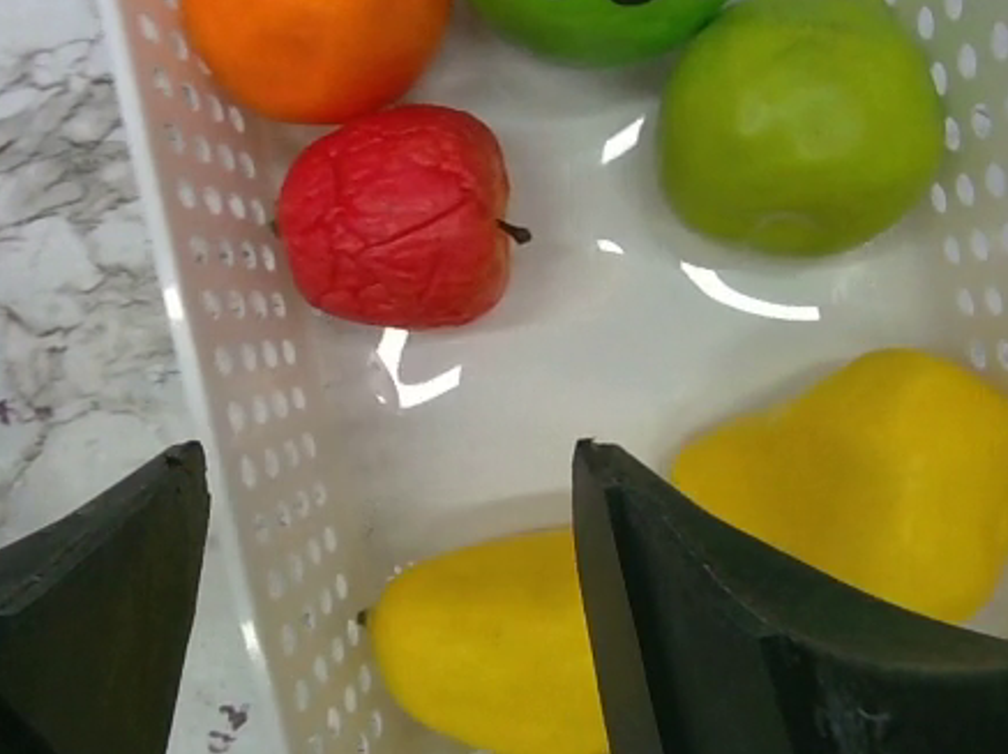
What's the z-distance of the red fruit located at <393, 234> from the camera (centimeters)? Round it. 23 cm
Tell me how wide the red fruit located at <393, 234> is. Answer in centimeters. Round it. 6 cm
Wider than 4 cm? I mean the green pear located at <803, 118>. yep
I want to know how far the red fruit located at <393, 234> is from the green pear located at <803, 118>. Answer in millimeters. 103 mm
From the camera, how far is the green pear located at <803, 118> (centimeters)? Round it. 21 cm
